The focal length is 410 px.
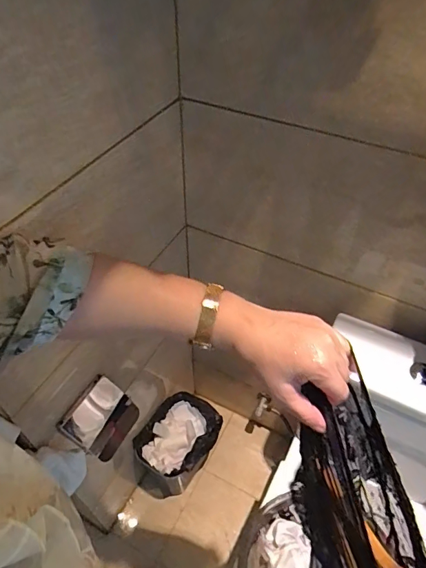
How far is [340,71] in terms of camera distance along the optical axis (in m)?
0.613

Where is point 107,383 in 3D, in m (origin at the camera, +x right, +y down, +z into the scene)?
(-0.211, 0.200, 0.819)

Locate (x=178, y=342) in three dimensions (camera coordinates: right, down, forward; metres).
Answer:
(-0.096, 0.166, 1.147)

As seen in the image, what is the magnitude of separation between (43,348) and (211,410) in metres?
0.751

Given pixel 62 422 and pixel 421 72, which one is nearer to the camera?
pixel 421 72

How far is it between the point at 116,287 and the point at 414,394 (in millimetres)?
617

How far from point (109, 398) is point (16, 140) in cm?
51.9

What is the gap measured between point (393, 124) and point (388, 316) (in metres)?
0.376

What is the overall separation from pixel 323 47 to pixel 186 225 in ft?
1.505

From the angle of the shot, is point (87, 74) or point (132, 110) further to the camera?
point (132, 110)

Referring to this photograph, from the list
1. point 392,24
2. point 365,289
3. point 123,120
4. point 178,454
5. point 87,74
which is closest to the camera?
point 87,74

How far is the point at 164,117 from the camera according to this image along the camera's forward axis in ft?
2.367

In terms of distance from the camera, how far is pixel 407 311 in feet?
2.650

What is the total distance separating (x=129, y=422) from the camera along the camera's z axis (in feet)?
2.750

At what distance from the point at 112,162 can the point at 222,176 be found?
0.278 meters

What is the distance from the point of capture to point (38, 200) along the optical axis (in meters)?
0.527

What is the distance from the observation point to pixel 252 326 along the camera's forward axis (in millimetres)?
370

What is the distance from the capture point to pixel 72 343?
707 millimetres

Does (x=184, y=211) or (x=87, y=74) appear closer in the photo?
(x=87, y=74)

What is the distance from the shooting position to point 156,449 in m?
1.199

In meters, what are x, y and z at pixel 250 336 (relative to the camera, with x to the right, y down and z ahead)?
(0.034, 0.047, 0.366)

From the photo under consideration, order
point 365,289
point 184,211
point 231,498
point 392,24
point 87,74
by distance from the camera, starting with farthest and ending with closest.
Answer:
1. point 231,498
2. point 184,211
3. point 365,289
4. point 392,24
5. point 87,74

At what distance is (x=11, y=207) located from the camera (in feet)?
1.648
